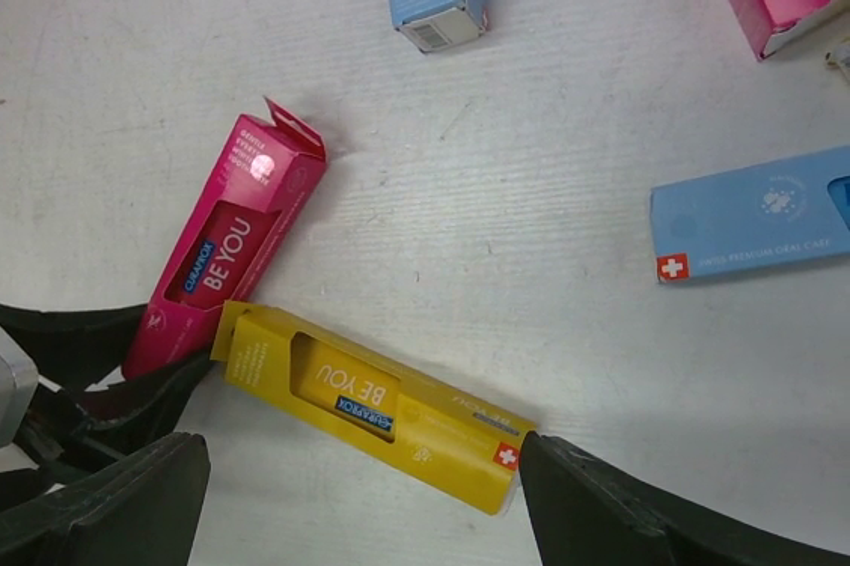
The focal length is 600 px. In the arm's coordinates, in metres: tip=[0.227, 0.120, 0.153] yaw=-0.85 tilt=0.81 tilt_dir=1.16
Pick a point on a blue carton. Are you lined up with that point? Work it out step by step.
Blue carton: pixel (781, 211)
Where the gripper would land if lowered vertically: (487, 352)
Offset right in the image ≈ 0.110 m
Offset up in the image ≈ 0.062 m
Image right, in the arm's axes = (cos(yaw), sin(yaw)) = (cos(-0.85), sin(-0.85)) = (0.660, -0.751)
Image up, in the arm's axes = (-sin(yaw), cos(yaw)) = (0.751, 0.660)
Move = offset right · image right + offset up · image up = 0.110 · (0.660, -0.751) + 0.062 · (0.751, 0.660) = (0.119, -0.042) m
Target = tip + move = (0.227, 0.120) + (0.119, -0.042) = (0.346, 0.078) m
Length of the move = √(0.119² + (-0.042)²) = 0.126 m
Lined up (within 0.02 m)? 0.126 ≥ 0.02, so no
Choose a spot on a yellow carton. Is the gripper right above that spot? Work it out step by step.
Yellow carton: pixel (436, 432)
Where the gripper would land if lowered vertically: (487, 352)
Offset right in the image ≈ -0.015 m
Offset up in the image ≈ -0.034 m
Image right, in the arm's axes = (cos(yaw), sin(yaw)) = (cos(-0.85), sin(-0.85)) = (0.660, -0.751)
Image up, in the arm's axes = (-sin(yaw), cos(yaw)) = (0.751, 0.660)
Move = offset right · image right + offset up · image up = -0.015 · (0.660, -0.751) + (-0.034) · (0.751, 0.660) = (-0.035, -0.011) m
Target = tip + move = (0.227, 0.120) + (-0.035, -0.011) = (0.192, 0.109) m
Length of the move = √((-0.035)² + (-0.011)²) = 0.037 m
Lined up (within 0.02 m)? 0.037 ≥ 0.02, so no
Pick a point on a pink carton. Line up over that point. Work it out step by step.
Pink carton: pixel (266, 176)
Where the gripper would land if lowered vertically: (487, 352)
Offset right in the image ≈ -0.107 m
Offset up in the image ≈ 0.084 m
Image right, in the arm's axes = (cos(yaw), sin(yaw)) = (cos(-0.85), sin(-0.85)) = (0.660, -0.751)
Image up, in the arm's axes = (-sin(yaw), cos(yaw)) = (0.751, 0.660)
Move = offset right · image right + offset up · image up = -0.107 · (0.660, -0.751) + 0.084 · (0.751, 0.660) = (-0.008, 0.136) m
Target = tip + move = (0.227, 0.120) + (-0.008, 0.136) = (0.219, 0.256) m
Length of the move = √((-0.008)² + 0.136²) = 0.136 m
Already lined up (within 0.02 m)? 0.136 ≥ 0.02, so no
